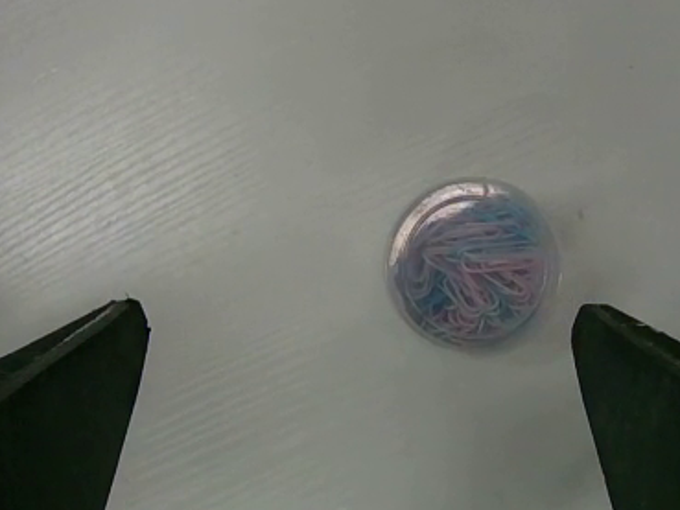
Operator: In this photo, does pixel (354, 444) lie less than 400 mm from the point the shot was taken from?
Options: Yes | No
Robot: Yes
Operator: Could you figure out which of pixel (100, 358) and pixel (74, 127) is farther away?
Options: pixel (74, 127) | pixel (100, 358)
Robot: pixel (74, 127)
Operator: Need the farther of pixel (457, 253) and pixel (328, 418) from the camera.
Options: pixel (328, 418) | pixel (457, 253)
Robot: pixel (328, 418)
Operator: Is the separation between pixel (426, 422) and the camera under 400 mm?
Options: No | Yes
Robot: Yes
